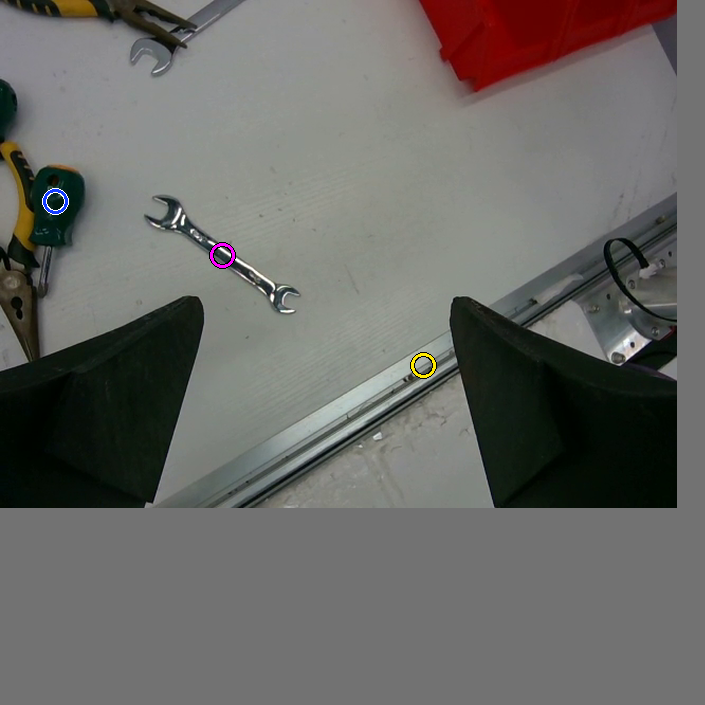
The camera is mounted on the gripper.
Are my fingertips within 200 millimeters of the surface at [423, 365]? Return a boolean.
False
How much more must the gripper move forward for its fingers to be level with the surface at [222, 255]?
Something like 140 millimeters.
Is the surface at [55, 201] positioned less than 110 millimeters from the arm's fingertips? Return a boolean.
False
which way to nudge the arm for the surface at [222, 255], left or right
Left, judging by the image.
